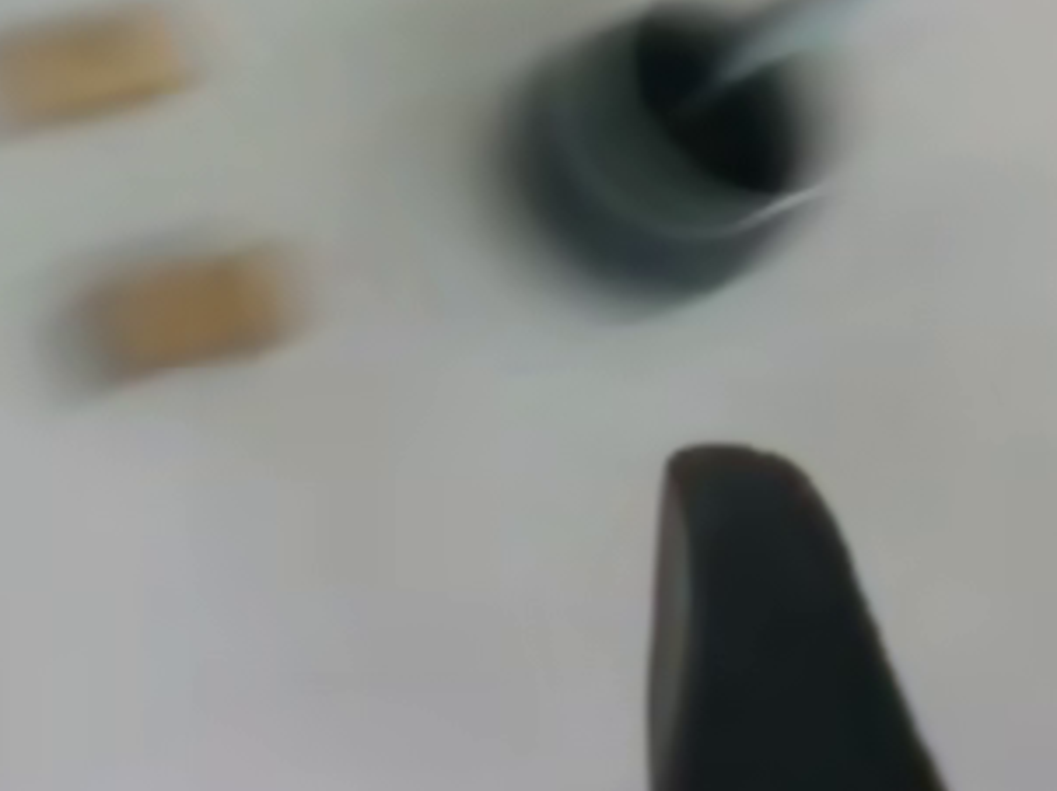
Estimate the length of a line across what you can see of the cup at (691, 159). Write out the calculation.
Real size ≈ 8.9 cm
Opposite edges: (574, 42), (775, 243)
Size in pixels = sqrt((775 - 574)^2 + (243 - 42)^2) = 284 px
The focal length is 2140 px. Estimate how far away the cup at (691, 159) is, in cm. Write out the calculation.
Distance = focal length * real size / size in pixels = 2140 * 8.9 / 284 = 67.1 cm
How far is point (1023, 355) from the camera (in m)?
0.714
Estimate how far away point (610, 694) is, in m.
0.647
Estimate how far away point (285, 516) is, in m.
0.650
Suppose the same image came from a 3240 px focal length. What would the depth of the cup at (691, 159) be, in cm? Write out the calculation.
Distance = focal length * real size / size in pixels = 3240 * 8.9 / 284 = 101.5 cm
